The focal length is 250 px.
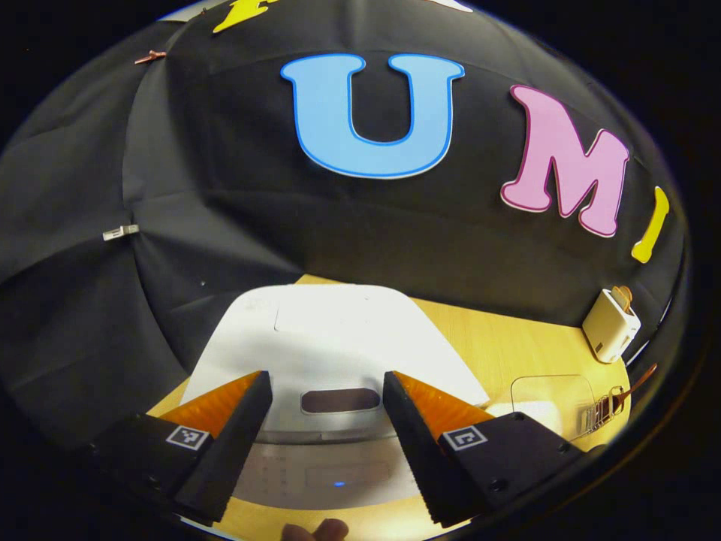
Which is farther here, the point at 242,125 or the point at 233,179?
the point at 233,179

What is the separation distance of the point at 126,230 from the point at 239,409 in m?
0.640

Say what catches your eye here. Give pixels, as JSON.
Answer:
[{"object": "lidded rice cooker", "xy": [328, 339]}]

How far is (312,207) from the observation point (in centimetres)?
51.1

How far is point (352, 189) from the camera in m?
0.460

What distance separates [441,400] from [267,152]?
0.554 m

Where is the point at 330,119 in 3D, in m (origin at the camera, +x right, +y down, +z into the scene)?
(-0.043, -0.321, 0.365)

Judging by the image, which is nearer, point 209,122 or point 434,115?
point 434,115

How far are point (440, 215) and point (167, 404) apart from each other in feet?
2.097

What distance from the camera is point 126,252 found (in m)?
0.407

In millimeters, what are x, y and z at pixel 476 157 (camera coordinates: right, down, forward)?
(216, -228, 353)

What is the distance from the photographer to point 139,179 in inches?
15.33

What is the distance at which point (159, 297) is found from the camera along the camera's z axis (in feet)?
1.708

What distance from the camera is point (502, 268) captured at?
49.2cm

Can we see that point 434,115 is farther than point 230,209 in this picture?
No

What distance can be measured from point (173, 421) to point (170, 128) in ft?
2.453

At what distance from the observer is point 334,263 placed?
626 mm

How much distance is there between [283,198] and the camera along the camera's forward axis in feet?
1.670
